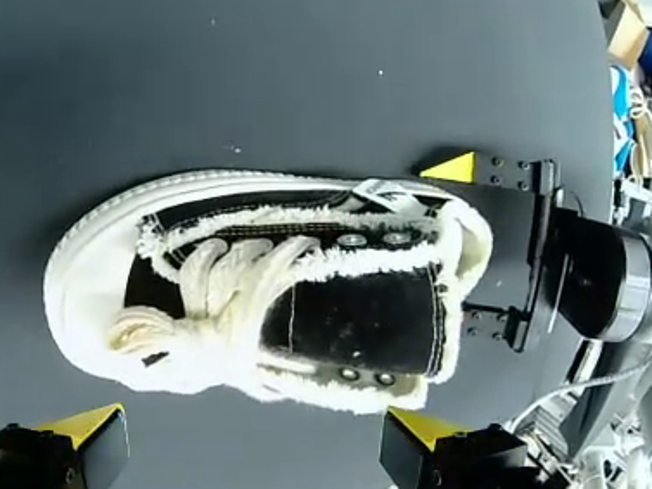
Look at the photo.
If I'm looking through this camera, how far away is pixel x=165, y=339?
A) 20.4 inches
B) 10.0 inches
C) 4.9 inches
C) 4.9 inches

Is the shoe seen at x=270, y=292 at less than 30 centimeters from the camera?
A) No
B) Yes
B) Yes

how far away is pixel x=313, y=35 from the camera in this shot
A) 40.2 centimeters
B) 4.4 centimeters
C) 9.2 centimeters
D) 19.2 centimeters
D) 19.2 centimeters

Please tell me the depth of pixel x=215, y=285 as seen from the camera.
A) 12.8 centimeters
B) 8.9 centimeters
A) 12.8 centimeters

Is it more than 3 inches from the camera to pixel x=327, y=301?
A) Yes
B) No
A) Yes

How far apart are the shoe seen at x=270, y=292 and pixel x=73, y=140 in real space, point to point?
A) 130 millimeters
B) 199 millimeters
A) 130 millimeters

